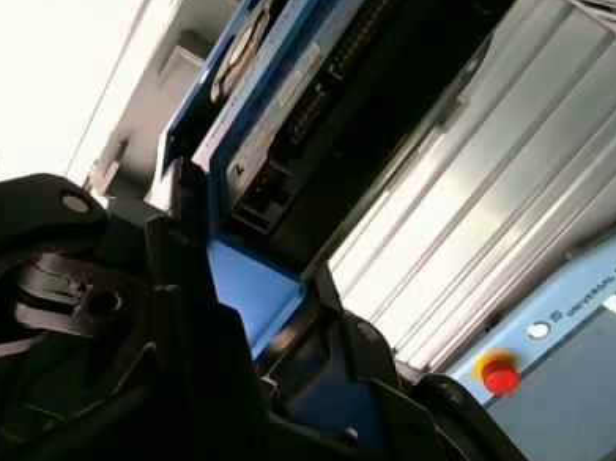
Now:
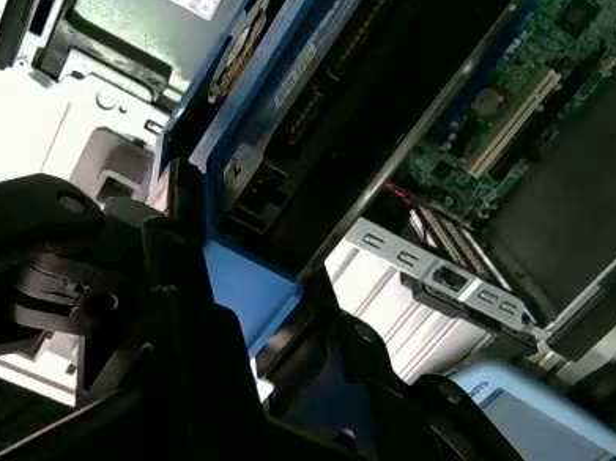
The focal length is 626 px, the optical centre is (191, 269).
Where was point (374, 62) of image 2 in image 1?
moved
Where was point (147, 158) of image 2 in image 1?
out of view
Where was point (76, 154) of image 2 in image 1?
out of view
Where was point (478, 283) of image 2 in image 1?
out of view
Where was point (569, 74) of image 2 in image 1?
out of view
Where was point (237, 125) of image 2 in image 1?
moved
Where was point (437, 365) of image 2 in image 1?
[583, 234]
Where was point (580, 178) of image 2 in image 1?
out of view
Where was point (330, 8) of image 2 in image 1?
moved
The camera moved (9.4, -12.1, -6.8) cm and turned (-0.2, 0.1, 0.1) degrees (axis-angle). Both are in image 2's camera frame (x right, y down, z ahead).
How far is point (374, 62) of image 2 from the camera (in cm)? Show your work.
Match in image 1: it moved, so can't triangulate
Depth by eye ≈ 12.2 cm
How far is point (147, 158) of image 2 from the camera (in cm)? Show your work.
Match in image 1: out of view, so can't triangulate
Depth by eye ≈ 48.1 cm
